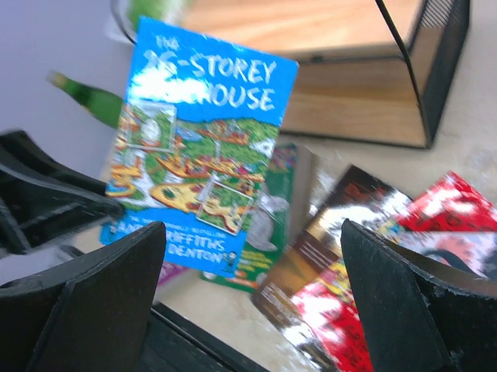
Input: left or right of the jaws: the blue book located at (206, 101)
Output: That's left.
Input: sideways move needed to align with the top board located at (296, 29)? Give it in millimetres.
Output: Approximately 37 millimetres right.
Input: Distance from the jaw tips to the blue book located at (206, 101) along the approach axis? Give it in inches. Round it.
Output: Around 5 inches to go.
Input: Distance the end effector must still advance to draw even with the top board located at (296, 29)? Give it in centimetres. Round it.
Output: About 19 centimetres.
